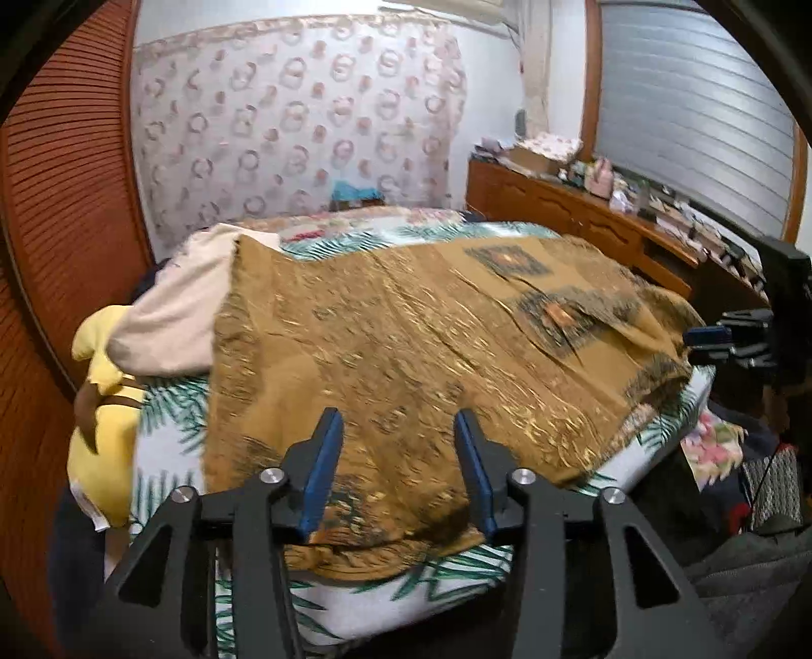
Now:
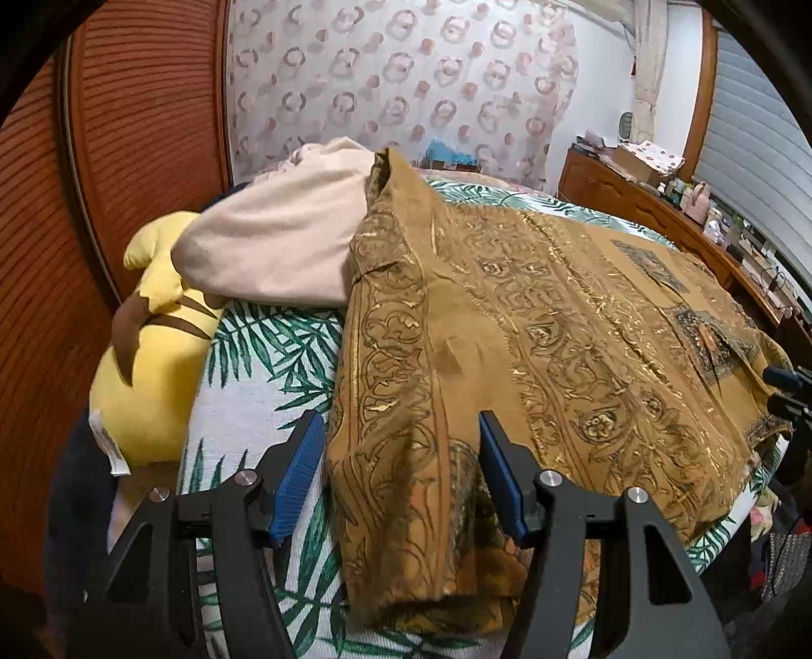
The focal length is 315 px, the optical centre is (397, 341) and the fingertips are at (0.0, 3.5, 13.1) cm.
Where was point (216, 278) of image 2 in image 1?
[135, 364]
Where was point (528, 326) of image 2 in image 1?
[343, 355]
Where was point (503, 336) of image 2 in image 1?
[316, 368]
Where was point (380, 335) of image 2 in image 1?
[229, 385]
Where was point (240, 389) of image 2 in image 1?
[159, 435]
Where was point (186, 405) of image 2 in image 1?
[130, 455]
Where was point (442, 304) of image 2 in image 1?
[274, 354]
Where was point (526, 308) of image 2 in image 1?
[346, 340]
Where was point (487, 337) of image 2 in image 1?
[301, 371]
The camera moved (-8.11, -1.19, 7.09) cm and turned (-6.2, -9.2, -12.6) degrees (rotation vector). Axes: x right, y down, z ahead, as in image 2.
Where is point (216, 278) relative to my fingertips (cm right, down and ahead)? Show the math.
Match in image 1: (135, 364)
Lens distortion: too large to triangulate
Estimated depth: about 16.7 cm
Right of the camera: about -11.1 cm
Down from the camera: about -3.9 cm
From the fingertips = (right, down, depth) - fingertips = (-11.1, -3.9, 16.7) - (0.0, 3.5, 13.1) = (-11.1, -7.4, 3.6) cm
Is that point where the fingertips would close? no
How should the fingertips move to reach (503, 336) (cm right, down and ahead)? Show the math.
Match in image 1: (316, 368)
Lens distortion: small
Corrected for the turn = (316, 368) rotated by (6.2, 9.2, 12.6) degrees = (368, 321)
Disparity in x = 368 - 503 = -135 px
Pixels from centre = 368 - 397 = -29 px
Depth = (focal length * move right - pixels from centre * move ahead) / disparity = (315 * (-8.11) - (-29) * 7.09) / (-135) = (-2554.65 - (-205.61)) / (-135) = -2349.04 / (-135) = 17.4 cm
Right of the camera: about 6.0 cm
Down from the camera: about -0.2 cm
From the fingertips = (right, down, depth) - fingertips = (6.0, -0.2, 17.4) - (0.0, 3.5, 13.1) = (6.0, -3.7, 4.3) cm
Is that point where the fingertips would close? no
